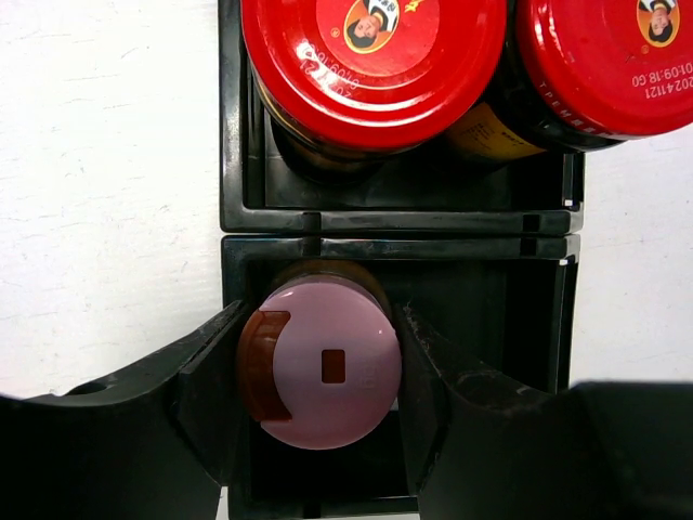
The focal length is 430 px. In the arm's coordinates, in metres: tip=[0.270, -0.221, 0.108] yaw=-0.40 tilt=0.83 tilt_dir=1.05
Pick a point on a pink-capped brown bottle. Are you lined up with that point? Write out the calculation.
Pink-capped brown bottle: at (325, 326)
Going straight down, the gripper lands at: (322, 311)
Error right in the picture ≈ -0.002 m
Error up in the picture ≈ 0.002 m
Picture right, in the arm's axes = (cos(yaw), sin(yaw)) = (cos(-0.40), sin(-0.40)) = (0.921, -0.389)
Picture up, in the arm's axes = (-sin(yaw), cos(yaw)) = (0.389, 0.921)
Move = error right · picture right + error up · picture up = -0.002 · (0.921, -0.389) + 0.002 · (0.389, 0.921) = (-0.001, 0.003) m
Target = tip + move = (0.270, -0.221) + (-0.001, 0.003) = (0.269, -0.218) m
Length of the move = √((-0.001)² + 0.003²) = 0.003 m
Lined up (within 0.02 m)? 0.003 < 0.02, so yes
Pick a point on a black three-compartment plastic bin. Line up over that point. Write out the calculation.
Black three-compartment plastic bin: at (433, 220)
Going straight down, the gripper lands at: (322, 311)
Error right in the picture ≈ 0.045 m
Error up in the picture ≈ 0.033 m
Picture right, in the arm's axes = (cos(yaw), sin(yaw)) = (cos(-0.40), sin(-0.40)) = (0.921, -0.389)
Picture up, in the arm's axes = (-sin(yaw), cos(yaw)) = (0.389, 0.921)
Move = error right · picture right + error up · picture up = 0.045 · (0.921, -0.389) + 0.033 · (0.389, 0.921) = (0.054, 0.013) m
Target = tip + move = (0.270, -0.221) + (0.054, 0.013) = (0.324, -0.208) m
Length of the move = √(0.054² + 0.013²) = 0.056 m
Lined up before the move (within 0.02 m)? 0.056 ≥ 0.02, so no
